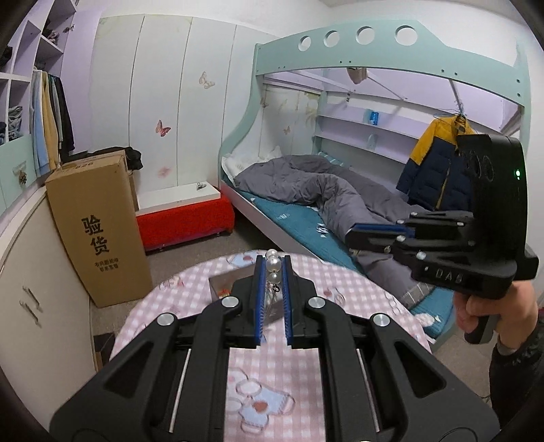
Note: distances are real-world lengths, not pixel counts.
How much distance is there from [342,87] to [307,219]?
4.473 ft

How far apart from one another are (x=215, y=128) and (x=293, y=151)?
91.7 centimetres

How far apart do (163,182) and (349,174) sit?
1.488m

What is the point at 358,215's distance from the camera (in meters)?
0.971

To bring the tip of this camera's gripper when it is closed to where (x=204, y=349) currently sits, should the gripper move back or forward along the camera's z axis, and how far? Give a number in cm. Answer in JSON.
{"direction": "back", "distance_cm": 7.7}

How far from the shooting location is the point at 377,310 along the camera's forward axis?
0.357m

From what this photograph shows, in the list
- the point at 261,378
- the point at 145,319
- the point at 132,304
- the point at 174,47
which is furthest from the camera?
the point at 174,47

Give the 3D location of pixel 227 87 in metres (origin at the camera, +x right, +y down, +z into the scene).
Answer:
(-0.379, -1.017, 1.502)

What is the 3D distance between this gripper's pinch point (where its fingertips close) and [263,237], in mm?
1664

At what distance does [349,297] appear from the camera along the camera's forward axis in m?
0.391

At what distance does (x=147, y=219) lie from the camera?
1.221 m

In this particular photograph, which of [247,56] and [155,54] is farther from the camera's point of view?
[247,56]

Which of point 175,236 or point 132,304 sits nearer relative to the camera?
point 132,304

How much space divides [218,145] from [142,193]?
2.484 feet

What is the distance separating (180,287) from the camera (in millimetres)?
370

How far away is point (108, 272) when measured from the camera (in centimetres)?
84.4

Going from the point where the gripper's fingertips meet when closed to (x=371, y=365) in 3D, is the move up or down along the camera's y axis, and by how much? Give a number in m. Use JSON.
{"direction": "down", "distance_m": 0.021}

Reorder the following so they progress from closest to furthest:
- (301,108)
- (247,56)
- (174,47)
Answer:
(174,47)
(247,56)
(301,108)

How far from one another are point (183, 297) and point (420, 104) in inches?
78.41

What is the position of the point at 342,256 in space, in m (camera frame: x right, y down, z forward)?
(0.330, 0.225, 0.956)

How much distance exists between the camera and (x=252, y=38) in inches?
54.28

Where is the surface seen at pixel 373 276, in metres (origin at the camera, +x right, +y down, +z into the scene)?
(0.419, 0.280, 0.782)

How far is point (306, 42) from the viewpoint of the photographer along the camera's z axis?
3.571 feet

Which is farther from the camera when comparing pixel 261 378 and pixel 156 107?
pixel 156 107

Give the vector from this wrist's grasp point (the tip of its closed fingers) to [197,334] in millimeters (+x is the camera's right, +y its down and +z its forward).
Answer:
(-26, 8, -71)

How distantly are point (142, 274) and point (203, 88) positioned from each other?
1.408 meters

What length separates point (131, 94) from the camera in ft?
3.529
